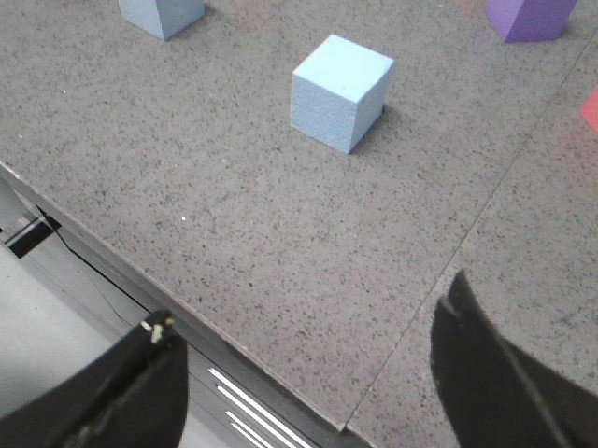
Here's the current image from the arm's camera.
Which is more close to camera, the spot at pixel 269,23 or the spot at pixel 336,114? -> the spot at pixel 336,114
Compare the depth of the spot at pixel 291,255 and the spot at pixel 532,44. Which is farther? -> the spot at pixel 532,44
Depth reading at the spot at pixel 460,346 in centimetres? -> 9.6 centimeters
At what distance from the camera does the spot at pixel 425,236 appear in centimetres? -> 34.7 centimeters
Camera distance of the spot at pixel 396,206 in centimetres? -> 36.1 centimeters
